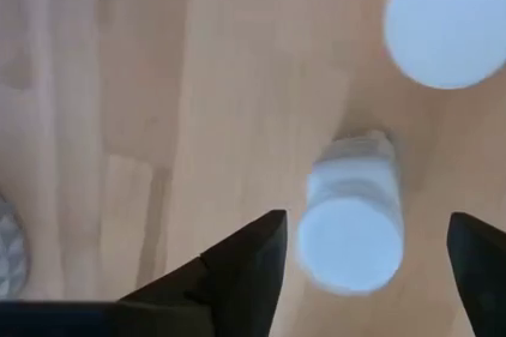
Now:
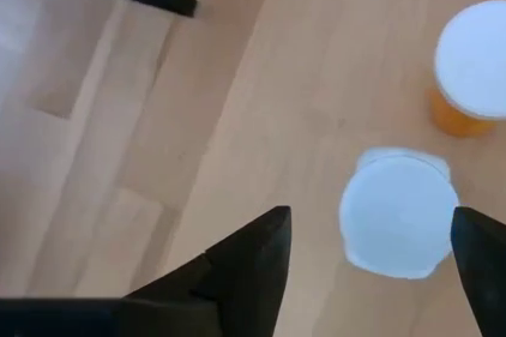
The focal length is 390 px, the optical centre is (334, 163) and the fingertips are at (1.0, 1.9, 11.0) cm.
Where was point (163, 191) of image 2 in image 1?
[149, 152]
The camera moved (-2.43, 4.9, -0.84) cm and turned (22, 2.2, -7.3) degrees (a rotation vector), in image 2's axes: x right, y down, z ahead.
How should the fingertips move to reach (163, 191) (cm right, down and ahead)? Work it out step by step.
In image 1: (149, 152)
Lens distortion: small
With the camera's turn undone = (149, 152) rotated by (-22, -2.2, 7.3) degrees = (113, 282)
Parallax in y = 282 - 191 = 91 px
Pixels from centre = 282 - 163 = 119 px
Depth = (focal length · move down - pixels from centre · move ahead) / parallax = (390 · 4.9 - 119 · (-0.84)) / 91 = (1911 - (-99.96)) / 91 = 2010.96 / 91 = 22.1 cm
Right of the camera = (x - centre x) · depth / focal length = (163 - 334) · 22.1 / 390 = -9.7 cm
Down from the camera = (y - centre y) · depth / focal length = (191 - 163) · 22.1 / 390 = 1.6 cm
From the fingertips = (right, down, depth) - fingertips = (-9.7, 1.6, 22.1) - (1.0, 1.9, 11.0) = (-10.7, -0.3, 11.1) cm
If I closed now, would that point be between the fingertips? no
